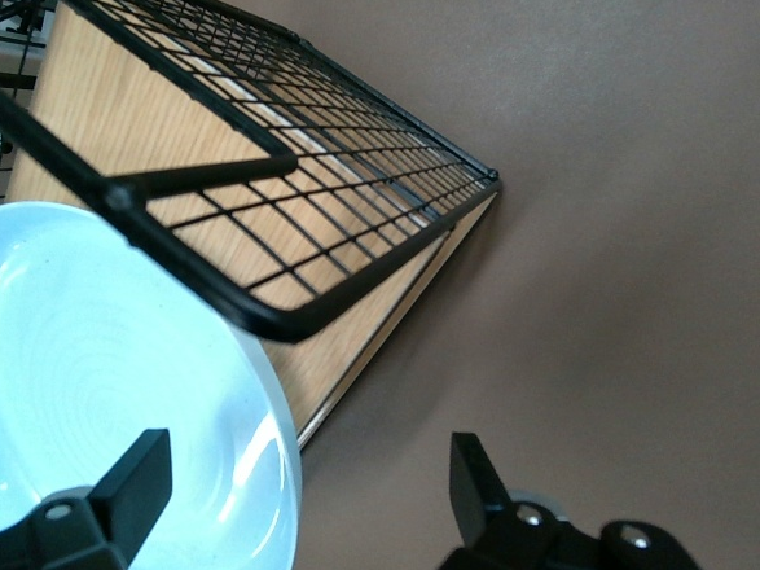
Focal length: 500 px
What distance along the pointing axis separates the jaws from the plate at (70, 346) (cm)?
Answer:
The plate at (70, 346) is 4.1 cm ahead.
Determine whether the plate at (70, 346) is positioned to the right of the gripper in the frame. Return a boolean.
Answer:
False
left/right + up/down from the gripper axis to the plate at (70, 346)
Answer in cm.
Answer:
It's 10.1 cm left and 2.2 cm up.
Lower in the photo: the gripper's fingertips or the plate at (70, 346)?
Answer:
The gripper's fingertips are lower in the photo.
